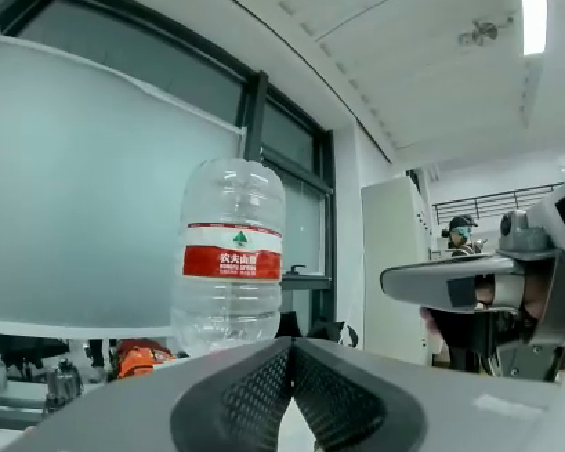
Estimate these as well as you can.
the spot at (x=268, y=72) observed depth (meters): 1.40
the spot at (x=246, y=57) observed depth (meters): 1.27
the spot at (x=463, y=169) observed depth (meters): 4.95
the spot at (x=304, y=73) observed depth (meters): 1.41
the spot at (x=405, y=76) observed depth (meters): 1.53
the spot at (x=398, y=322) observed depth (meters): 1.20
